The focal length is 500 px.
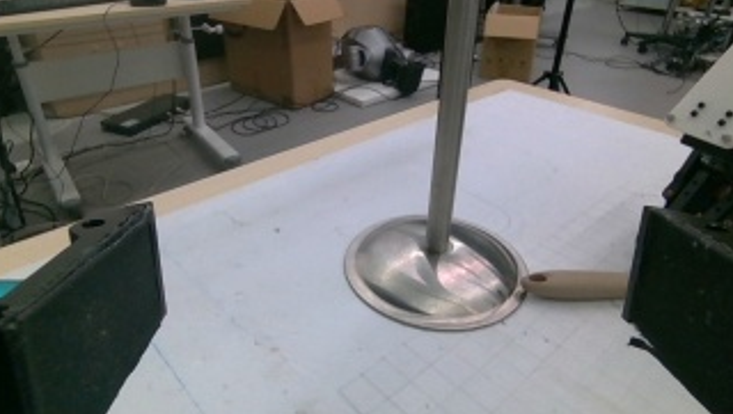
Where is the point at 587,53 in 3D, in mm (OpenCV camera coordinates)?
(1461, -1020, 3339)

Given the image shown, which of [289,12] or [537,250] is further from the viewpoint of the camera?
[289,12]

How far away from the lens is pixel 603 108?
2.493 feet

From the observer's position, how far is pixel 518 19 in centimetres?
264.3

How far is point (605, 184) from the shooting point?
55.0cm

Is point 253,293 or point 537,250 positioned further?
point 537,250

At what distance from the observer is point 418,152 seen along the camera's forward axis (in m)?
0.606

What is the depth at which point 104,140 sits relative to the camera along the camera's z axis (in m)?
2.036

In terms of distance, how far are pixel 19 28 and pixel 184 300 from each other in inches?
50.44

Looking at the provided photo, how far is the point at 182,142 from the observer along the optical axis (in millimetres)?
2038

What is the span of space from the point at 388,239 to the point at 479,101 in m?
0.403

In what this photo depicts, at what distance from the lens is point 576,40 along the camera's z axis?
3.598m

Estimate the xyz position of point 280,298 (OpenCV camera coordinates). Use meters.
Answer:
(-0.066, 0.070, 0.380)

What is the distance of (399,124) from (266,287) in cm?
37.4

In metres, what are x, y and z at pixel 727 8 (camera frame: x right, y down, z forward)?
(2.463, -1.365, 3.470)

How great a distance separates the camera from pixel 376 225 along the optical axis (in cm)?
45.9

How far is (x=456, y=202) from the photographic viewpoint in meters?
0.507

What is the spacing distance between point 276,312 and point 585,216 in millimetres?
313

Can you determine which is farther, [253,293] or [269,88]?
[269,88]

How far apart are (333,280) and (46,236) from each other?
0.280m

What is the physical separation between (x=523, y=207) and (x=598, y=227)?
0.071 meters

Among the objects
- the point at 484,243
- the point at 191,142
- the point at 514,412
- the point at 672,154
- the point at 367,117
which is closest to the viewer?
the point at 514,412

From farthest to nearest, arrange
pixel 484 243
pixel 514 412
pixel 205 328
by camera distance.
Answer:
pixel 484 243 > pixel 205 328 > pixel 514 412
